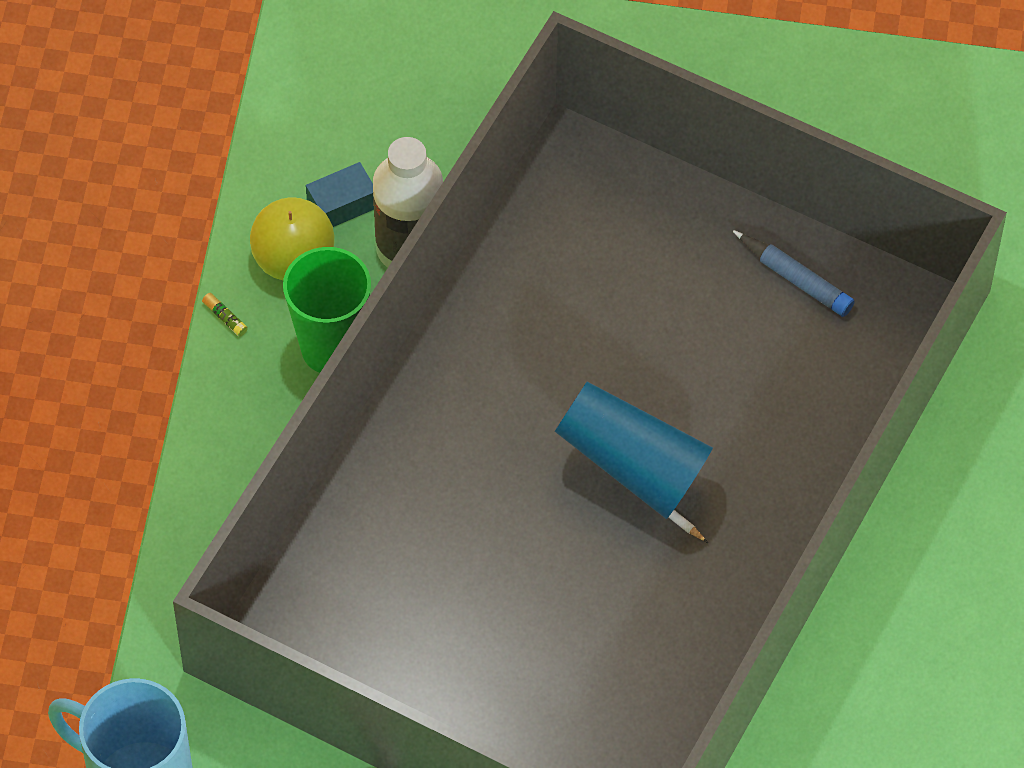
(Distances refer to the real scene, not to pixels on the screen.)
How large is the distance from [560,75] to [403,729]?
0.62 m

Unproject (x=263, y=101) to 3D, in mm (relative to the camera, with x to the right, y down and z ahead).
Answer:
(-205, -233, 3367)

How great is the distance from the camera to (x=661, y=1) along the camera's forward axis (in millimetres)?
4373

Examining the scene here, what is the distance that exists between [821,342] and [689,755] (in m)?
0.45

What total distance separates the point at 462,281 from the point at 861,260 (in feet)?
1.06

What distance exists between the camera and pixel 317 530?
3.17m

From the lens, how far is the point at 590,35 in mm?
3257

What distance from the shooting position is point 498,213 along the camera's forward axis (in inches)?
130.37

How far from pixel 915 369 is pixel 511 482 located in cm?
33.1

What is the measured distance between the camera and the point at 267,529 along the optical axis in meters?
3.12

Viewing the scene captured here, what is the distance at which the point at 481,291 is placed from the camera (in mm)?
3275

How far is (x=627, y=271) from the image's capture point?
3.29m

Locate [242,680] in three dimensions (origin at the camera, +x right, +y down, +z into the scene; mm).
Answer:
(-203, 223, 3065)

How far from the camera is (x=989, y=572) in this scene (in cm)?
315.6

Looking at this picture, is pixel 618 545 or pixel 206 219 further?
pixel 206 219

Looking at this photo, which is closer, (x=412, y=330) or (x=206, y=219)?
(x=412, y=330)

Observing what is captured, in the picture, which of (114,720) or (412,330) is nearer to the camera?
(114,720)

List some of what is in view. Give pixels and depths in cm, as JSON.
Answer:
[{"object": "cup", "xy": [634, 447], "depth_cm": 312.1}, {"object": "bottle", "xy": [402, 194], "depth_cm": 319.5}]
